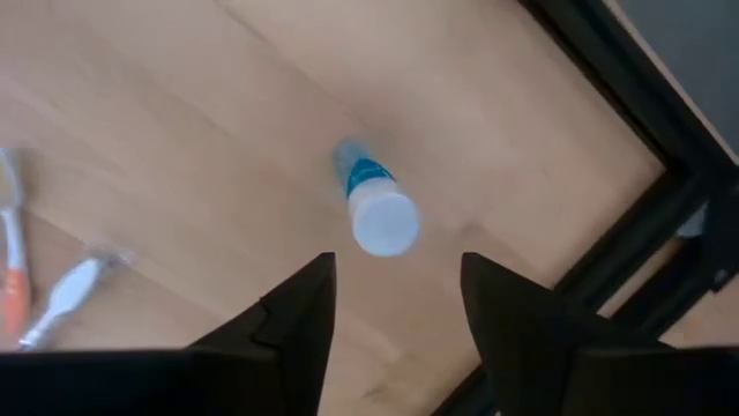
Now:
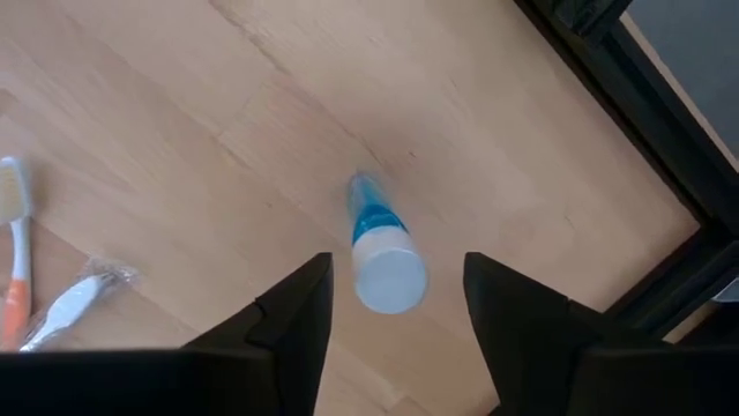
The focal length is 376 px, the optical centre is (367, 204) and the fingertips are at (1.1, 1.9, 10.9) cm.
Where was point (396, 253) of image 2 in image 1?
[389, 197]
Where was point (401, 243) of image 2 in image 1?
[392, 189]
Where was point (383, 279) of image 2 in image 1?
[379, 223]
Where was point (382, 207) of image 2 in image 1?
[371, 161]
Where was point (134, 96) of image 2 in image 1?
[121, 80]
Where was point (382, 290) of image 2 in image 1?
[378, 233]
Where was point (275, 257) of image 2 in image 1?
[271, 228]
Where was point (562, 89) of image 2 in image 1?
[534, 45]
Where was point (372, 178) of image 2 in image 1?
[359, 143]
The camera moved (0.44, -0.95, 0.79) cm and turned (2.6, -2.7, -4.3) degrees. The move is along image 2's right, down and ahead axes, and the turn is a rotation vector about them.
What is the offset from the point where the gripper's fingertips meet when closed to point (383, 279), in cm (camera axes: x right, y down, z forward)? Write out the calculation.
Same point in image 1: (379, 223)
Lens distortion: small
Without the rotation = (379, 223) rotated by (-2.6, 2.7, 4.3) degrees = (395, 242)
Shift in y = 242 − 279 = -37 px
Pixels from centre = 242 − 204 = 38 px
Depth = (focal length × move down − pixels from centre × move ahead) / shift = (376 × (-0.95) − 38 × 0.79) / (-37) = (-357.2 − 30.02) / (-37) = -387.22 / (-37) = 10.5 cm
Right of the camera = (x − centre x) × depth / focal length = (383 − 367) × 10.5 / 376 = 0.4 cm
Down from the camera = (y − centre y) × depth / focal length = (279 − 204) × 10.5 / 376 = 2.1 cm
Offset = (right, down, depth) − fingertips = (0.4, 2.1, 10.5) − (1.1, 1.9, 10.9) = (-0.7, 0.2, -0.4) cm
Between the fingers? yes
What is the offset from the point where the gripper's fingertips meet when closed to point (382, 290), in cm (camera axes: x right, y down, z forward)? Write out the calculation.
Same point in image 1: (378, 233)
Lens distortion: small
Without the rotation = (378, 233) rotated by (-2.6, 2.7, 4.3) degrees = (393, 252)
Shift in y = 252 − 290 = -38 px
Pixels from centre = 252 − 204 = 48 px
Depth = (focal length × move down − pixels from centre × move ahead) / shift = (376 × (-0.95) − 48 × 0.79) / (-38) = (-357.2 − 37.92) / (-38) = -395.12 / (-38) = 10.4 cm
Right of the camera = (x − centre x) × depth / focal length = (382 − 367) × 10.4 / 376 = 0.4 cm
Down from the camera = (y − centre y) × depth / focal length = (290 − 204) × 10.4 / 376 = 2.4 cm
Offset = (right, down, depth) − fingertips = (0.4, 2.4, 10.4) − (1.1, 1.9, 10.9) = (-0.7, 0.5, -0.5) cm
Between the fingers? yes
